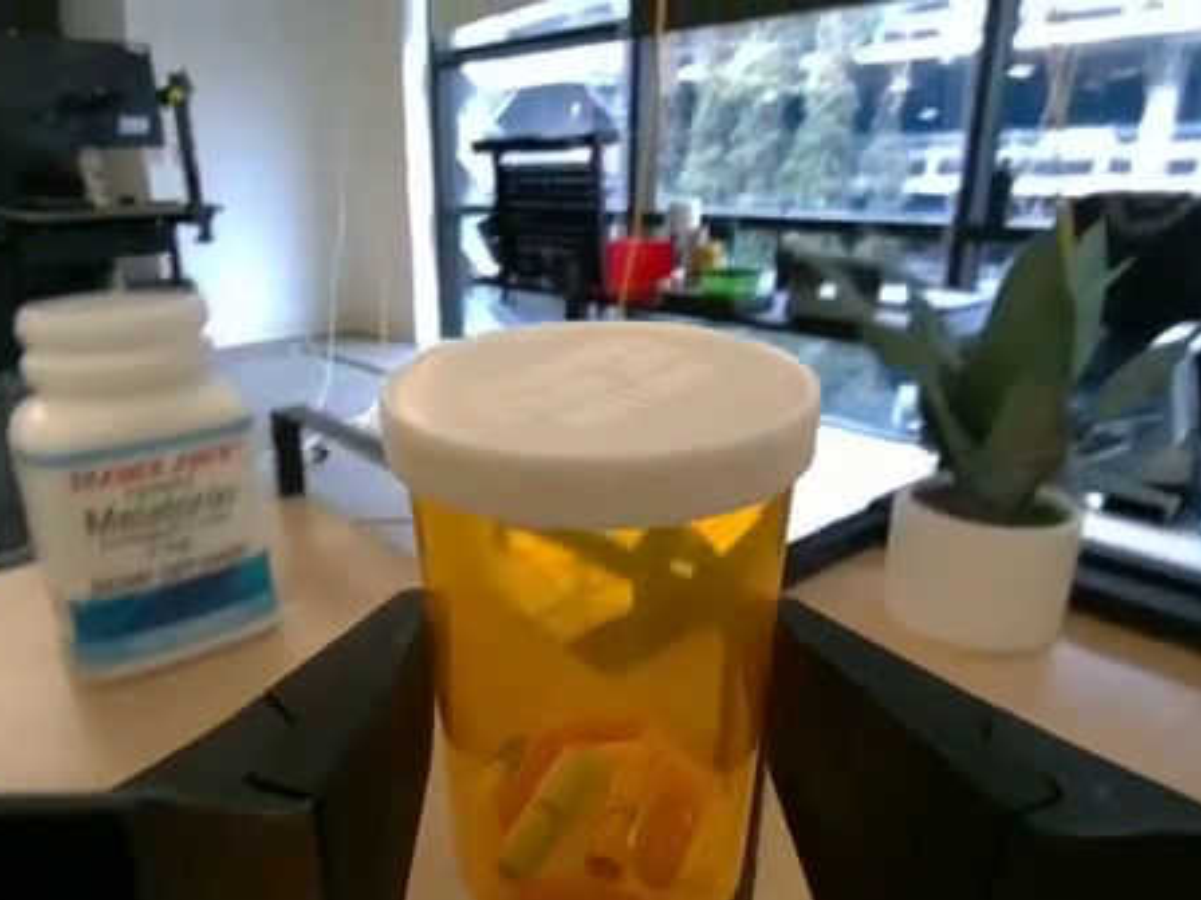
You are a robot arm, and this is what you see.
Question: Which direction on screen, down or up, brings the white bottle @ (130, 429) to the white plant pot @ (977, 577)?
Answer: down

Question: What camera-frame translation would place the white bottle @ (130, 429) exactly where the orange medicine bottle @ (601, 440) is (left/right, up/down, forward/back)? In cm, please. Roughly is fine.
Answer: right 9 centimetres, down 1 centimetre, back 10 centimetres

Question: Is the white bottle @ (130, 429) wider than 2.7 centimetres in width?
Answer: yes

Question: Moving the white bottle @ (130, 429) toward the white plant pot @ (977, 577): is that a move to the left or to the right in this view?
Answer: right

